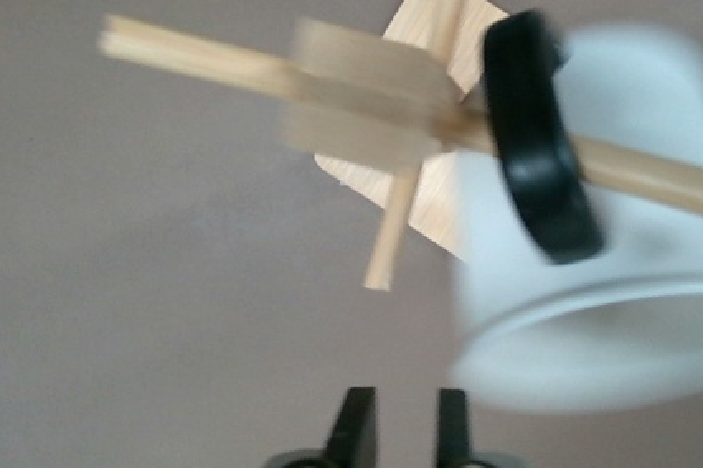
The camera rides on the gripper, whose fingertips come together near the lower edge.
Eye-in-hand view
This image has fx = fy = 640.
Operator: how should the end effector move to reach the wooden rack at (408, 111), relative to itself
(Unit: inches)
Robot: right by 0.1 in / up by 3.3 in / back by 1.1 in
Operator: The cup at (636, 249) within 4 in of the fingers' ends? Reply YES or NO.
Robot: YES
